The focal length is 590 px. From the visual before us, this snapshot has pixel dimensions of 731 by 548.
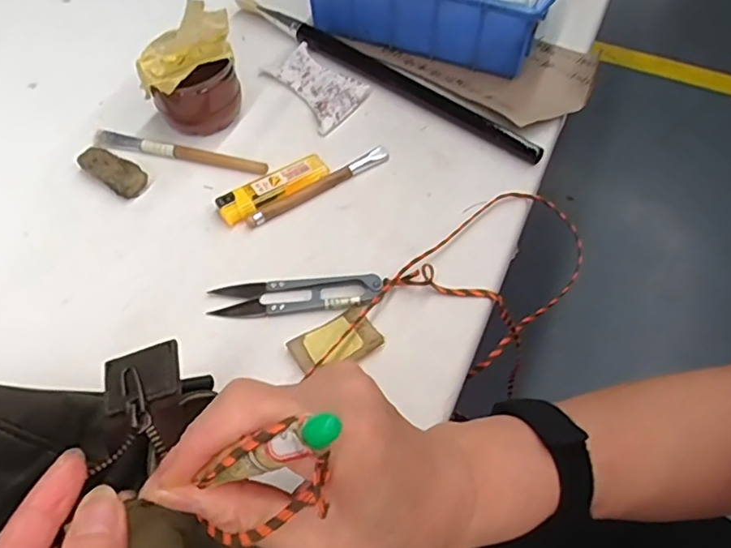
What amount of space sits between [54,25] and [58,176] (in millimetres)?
183

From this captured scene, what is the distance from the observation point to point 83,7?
52.8 centimetres

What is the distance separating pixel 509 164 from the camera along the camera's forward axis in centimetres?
41.9

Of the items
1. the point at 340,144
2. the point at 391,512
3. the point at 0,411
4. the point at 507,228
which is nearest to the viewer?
the point at 391,512

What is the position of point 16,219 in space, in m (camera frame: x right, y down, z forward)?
(-0.229, -0.036, 0.397)

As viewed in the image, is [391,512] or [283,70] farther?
[283,70]

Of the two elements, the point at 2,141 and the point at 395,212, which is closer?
the point at 395,212

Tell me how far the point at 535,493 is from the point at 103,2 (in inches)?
21.08

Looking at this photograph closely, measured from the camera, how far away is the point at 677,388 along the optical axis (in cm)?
31.5

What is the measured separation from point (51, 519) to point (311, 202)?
24.2 centimetres

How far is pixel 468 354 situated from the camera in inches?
13.21

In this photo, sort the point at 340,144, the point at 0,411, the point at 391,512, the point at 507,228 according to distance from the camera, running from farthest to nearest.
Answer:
the point at 340,144, the point at 507,228, the point at 0,411, the point at 391,512

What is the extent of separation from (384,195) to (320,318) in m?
0.107

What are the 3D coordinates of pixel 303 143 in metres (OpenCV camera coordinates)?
(-0.045, -0.096, 0.436)

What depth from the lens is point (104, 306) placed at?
35.8cm

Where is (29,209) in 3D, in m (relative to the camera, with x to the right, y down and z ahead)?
(-0.223, -0.043, 0.401)

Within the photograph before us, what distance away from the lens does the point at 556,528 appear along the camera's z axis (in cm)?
42.7

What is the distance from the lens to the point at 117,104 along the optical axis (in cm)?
45.0

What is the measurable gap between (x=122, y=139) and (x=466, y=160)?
247mm

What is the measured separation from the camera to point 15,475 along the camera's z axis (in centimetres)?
25.3

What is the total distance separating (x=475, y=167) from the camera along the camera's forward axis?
41.9 centimetres

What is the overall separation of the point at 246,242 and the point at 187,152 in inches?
3.65

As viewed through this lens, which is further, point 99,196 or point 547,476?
point 99,196
